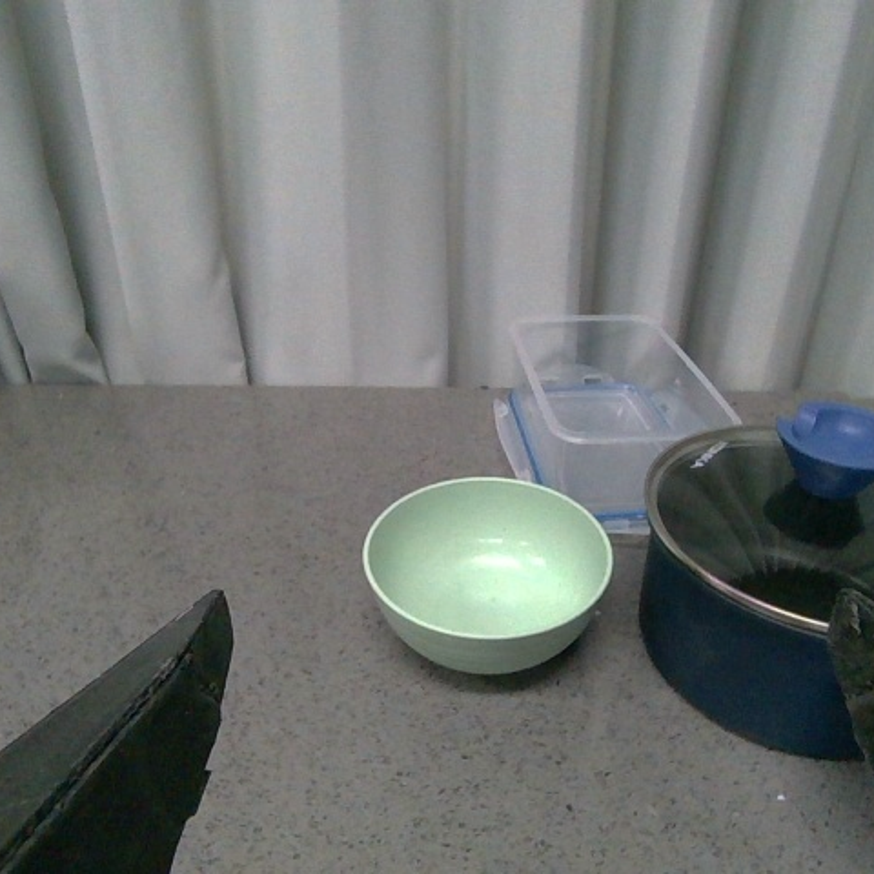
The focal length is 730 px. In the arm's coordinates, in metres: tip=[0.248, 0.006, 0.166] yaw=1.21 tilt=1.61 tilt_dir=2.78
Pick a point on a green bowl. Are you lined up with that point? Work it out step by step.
Green bowl: pixel (488, 572)
Spot straight below the gripper: below the image
Offset right in the image: about 0.006 m
Offset up in the image: about 0.287 m
Image right, in the arm's axes = (cos(yaw), sin(yaw)) = (cos(1.21), sin(1.21)) = (0.353, 0.936)
Image up, in the arm's axes = (-sin(yaw), cos(yaw)) = (-0.936, 0.353)
Move = offset right * image right + offset up * image up = 0.006 * (0.353, 0.936) + 0.287 * (-0.936, 0.353) = (-0.267, 0.107) m
New position = tip + move = (0.248, 0.006) + (-0.267, 0.107) = (-0.019, 0.113) m
Length of the move = sqrt((-0.267)^2 + 0.107^2) = 0.288 m
Lined up (within 0.02 m)? 0.288 >= 0.02, so no
